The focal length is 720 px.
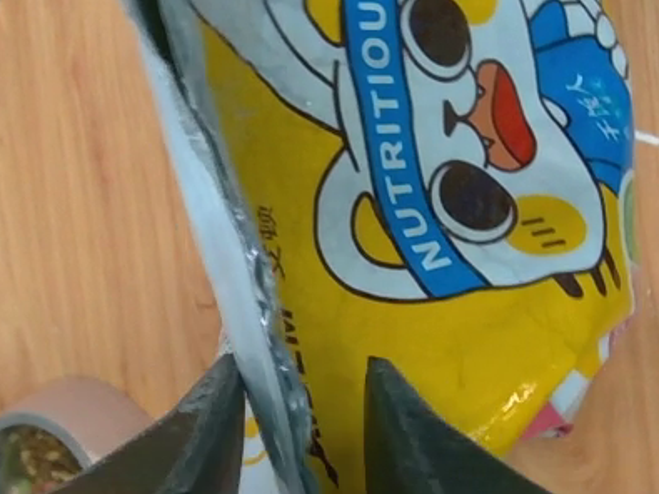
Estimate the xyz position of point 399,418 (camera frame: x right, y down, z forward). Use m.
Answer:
(0.010, 0.025, 0.105)

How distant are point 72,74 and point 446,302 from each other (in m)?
0.409

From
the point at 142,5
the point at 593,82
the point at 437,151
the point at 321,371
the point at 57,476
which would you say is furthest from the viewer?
the point at 57,476

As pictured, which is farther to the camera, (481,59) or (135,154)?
(135,154)

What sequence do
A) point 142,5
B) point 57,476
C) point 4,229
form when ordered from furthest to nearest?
1. point 4,229
2. point 57,476
3. point 142,5

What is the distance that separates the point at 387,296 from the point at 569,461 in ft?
0.767

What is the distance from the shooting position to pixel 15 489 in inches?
19.08

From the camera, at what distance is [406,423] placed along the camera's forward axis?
103 millimetres

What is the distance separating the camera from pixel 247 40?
169 mm

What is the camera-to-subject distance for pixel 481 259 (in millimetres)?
185

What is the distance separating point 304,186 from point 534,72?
92 mm

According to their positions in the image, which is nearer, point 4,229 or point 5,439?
point 5,439

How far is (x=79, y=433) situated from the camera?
1.411ft

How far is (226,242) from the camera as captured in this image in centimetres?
13.0

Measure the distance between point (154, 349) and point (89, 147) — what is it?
147mm

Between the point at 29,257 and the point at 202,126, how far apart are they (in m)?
0.433

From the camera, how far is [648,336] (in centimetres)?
34.5

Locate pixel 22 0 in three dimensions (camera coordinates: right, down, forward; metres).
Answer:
(-0.223, -0.178, 0.524)

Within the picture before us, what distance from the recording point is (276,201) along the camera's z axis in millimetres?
167

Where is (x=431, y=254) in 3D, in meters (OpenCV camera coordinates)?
(0.025, 0.002, 0.180)

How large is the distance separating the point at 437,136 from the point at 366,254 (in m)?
0.042

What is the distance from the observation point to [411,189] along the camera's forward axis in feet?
0.604

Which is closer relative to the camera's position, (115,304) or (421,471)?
(421,471)
